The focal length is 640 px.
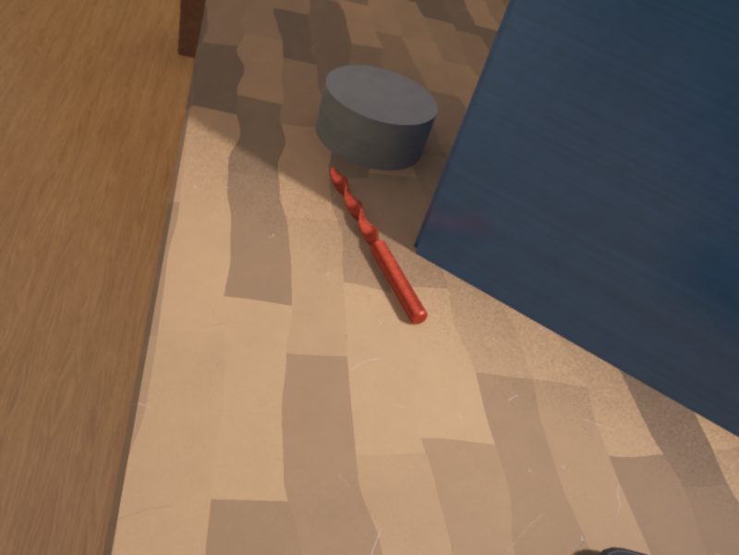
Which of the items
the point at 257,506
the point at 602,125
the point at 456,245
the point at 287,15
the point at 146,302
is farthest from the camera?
the point at 146,302

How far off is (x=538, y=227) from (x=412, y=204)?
0.07 m

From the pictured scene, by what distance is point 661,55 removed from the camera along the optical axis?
0.18 m

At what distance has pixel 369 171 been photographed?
0.969 feet

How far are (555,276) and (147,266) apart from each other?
3.050 ft

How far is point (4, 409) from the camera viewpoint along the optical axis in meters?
0.81

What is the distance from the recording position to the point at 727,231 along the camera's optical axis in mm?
196

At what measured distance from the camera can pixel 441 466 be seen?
0.19 m

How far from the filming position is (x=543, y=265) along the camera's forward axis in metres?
0.23

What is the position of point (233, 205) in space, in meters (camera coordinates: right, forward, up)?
(-0.054, 0.252, 0.028)

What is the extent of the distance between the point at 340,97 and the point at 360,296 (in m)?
0.10

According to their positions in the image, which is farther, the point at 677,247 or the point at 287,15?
the point at 287,15

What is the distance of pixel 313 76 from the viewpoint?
0.35m

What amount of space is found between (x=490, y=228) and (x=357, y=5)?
278mm

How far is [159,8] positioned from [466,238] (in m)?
1.80

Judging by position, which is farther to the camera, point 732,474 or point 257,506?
point 732,474

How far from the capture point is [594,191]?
0.21 metres

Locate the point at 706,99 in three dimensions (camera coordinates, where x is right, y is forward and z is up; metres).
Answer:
(0.096, 0.180, 0.050)

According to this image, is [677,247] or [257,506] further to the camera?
[677,247]

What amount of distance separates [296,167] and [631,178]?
14.2 centimetres

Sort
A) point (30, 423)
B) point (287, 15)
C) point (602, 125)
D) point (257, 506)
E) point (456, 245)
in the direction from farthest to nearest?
1. point (30, 423)
2. point (287, 15)
3. point (456, 245)
4. point (602, 125)
5. point (257, 506)

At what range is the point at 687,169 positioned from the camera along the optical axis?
0.19 meters

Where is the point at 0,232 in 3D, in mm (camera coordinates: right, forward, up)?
(-597, 1027, 72)
